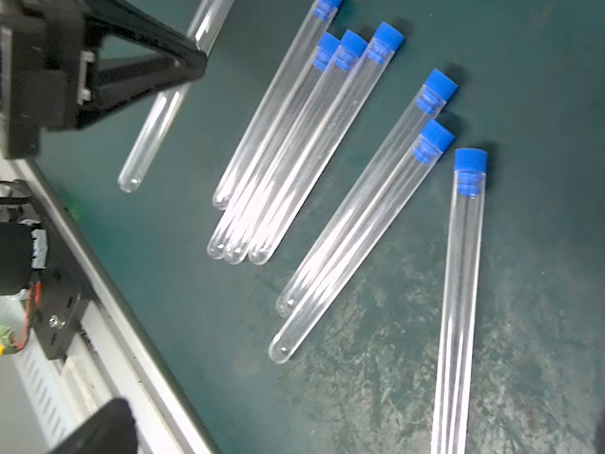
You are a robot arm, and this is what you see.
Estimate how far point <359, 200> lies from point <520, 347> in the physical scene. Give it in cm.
Approx. 10.8 cm.
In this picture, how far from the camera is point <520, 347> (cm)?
Approx. 20.6 cm.
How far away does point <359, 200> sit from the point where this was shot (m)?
Approx. 0.264 m.
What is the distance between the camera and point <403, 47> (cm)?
Approx. 25.6 cm.
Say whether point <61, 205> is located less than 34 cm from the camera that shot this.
No.
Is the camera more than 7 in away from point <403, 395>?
Yes.
